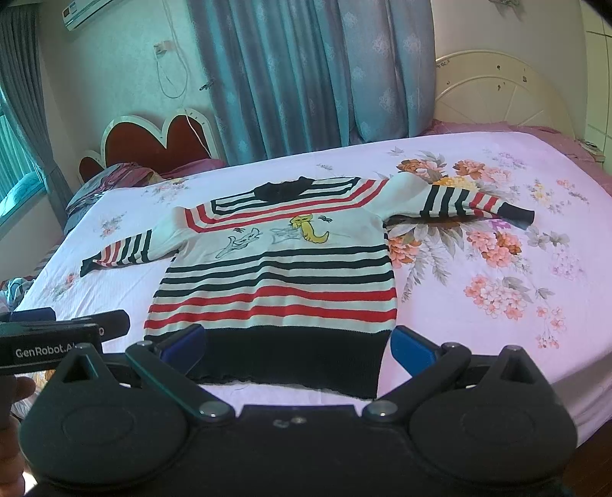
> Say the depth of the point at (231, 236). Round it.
Depth: 0.61 m.
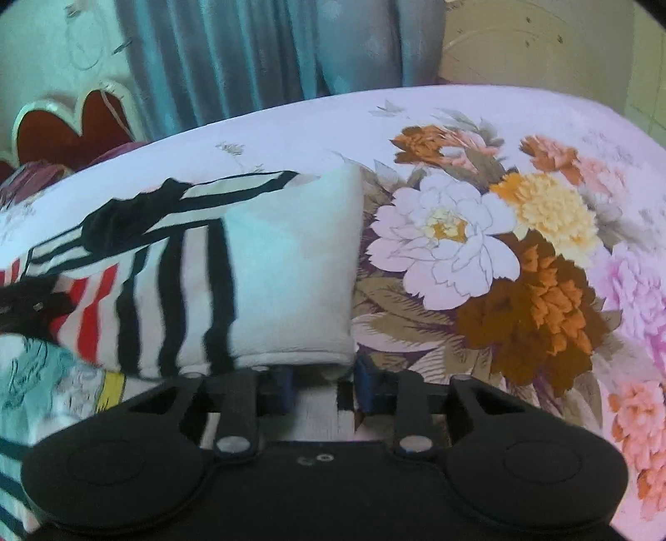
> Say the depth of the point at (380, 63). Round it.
Depth: 1.14 m.
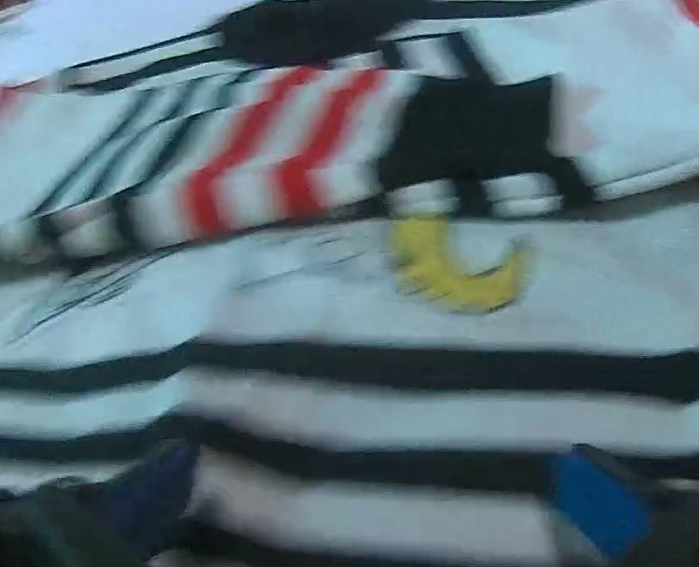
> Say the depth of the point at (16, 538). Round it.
Depth: 0.07 m.
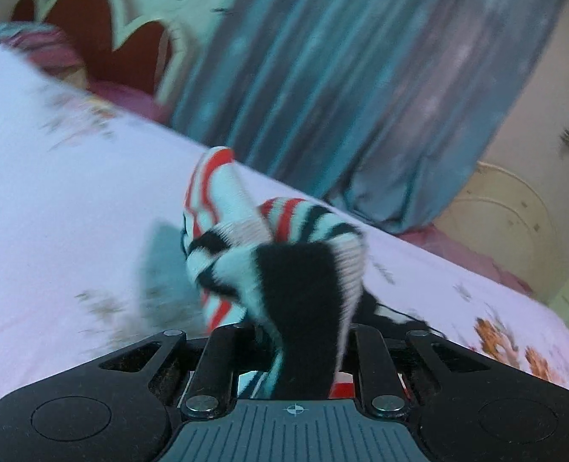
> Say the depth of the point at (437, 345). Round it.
Depth: 0.08 m.
